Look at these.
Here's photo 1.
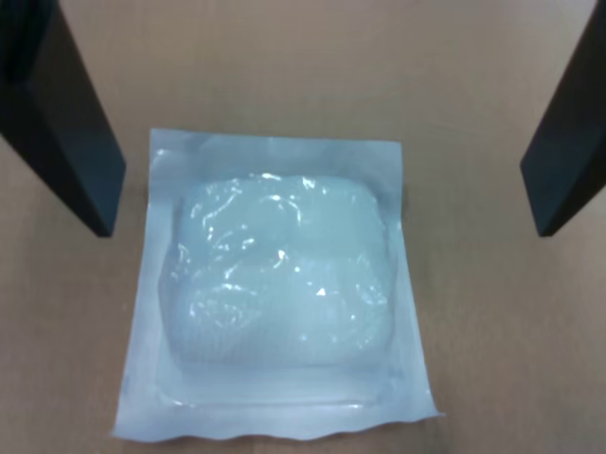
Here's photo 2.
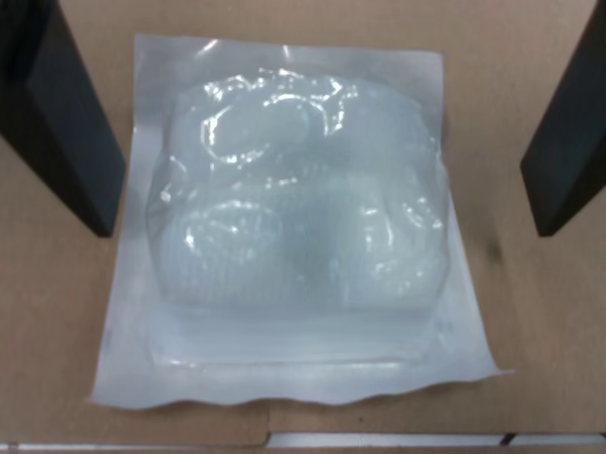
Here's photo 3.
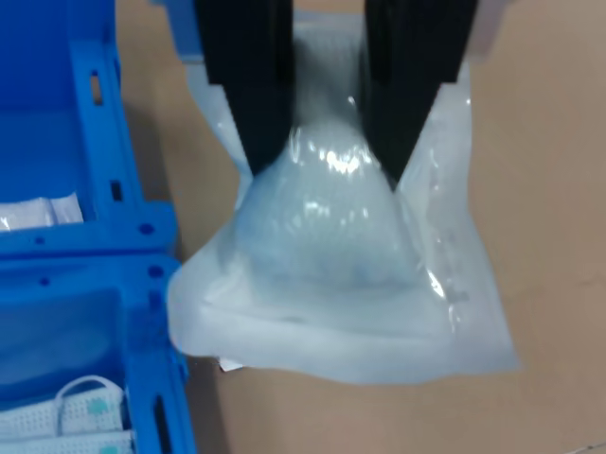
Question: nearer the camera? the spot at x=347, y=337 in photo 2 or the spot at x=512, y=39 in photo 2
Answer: The spot at x=347, y=337 in photo 2

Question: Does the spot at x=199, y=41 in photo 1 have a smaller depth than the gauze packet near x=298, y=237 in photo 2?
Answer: Nope

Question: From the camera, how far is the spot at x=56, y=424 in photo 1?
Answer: 13.1 centimetres

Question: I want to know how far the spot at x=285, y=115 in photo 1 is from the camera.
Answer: 19.0 centimetres

